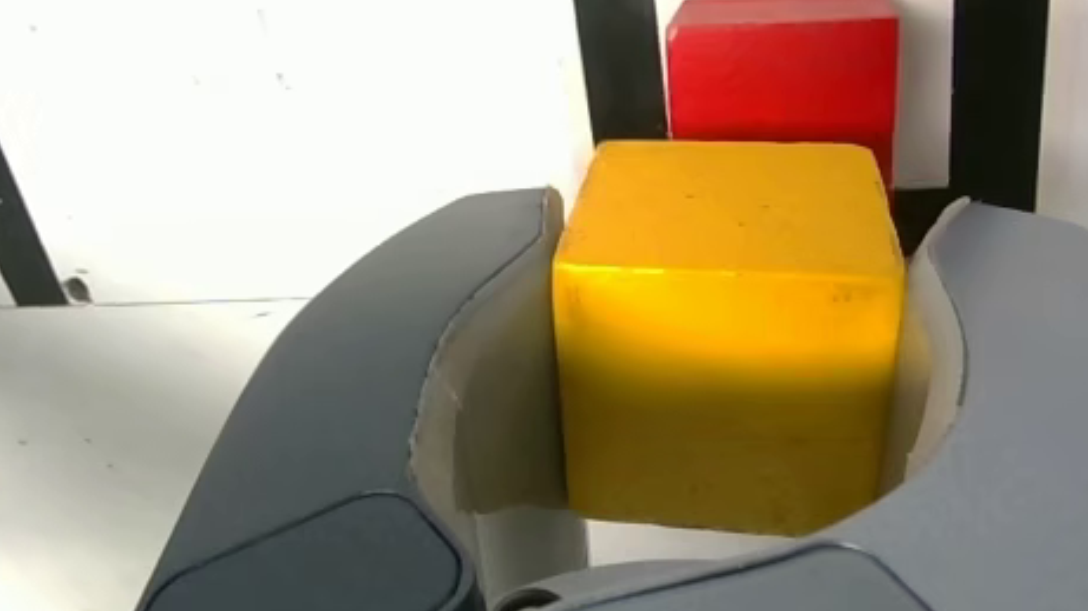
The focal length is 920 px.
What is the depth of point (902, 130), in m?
0.202
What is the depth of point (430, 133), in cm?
22.7
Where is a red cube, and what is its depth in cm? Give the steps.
Pixel: (796, 64)
Edges: (669, 77), (896, 87)
Size in pixels = √((896 - 669)² + (87 - 77)²) = 227 px
Real size ≈ 3.9 cm
Depth = focal length · real size / size in pixels = 920 · 3.9 / 227 = 15.8 cm
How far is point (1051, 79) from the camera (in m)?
0.191
